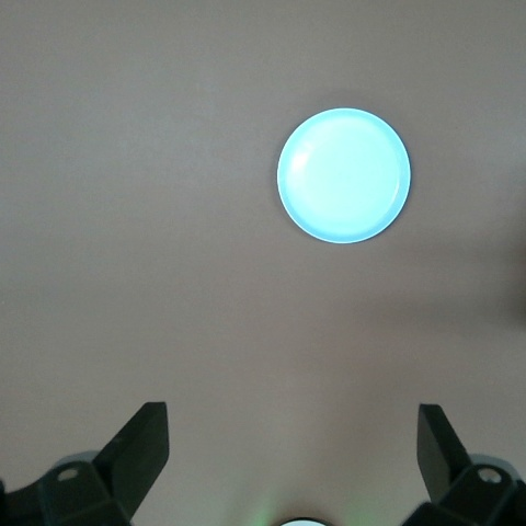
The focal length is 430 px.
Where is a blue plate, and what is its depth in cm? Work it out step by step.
Location: (343, 172)
Edge pixels: (277, 175), (410, 175)
Size in pixels = 410 - 277 = 133 px
Actual size ≈ 18.7 cm
Depth = focal length * actual size / size in pixels = 430 * 18.7 / 133 = 60.5 cm
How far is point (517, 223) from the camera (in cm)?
61.1
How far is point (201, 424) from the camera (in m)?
0.690
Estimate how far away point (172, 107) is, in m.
0.604
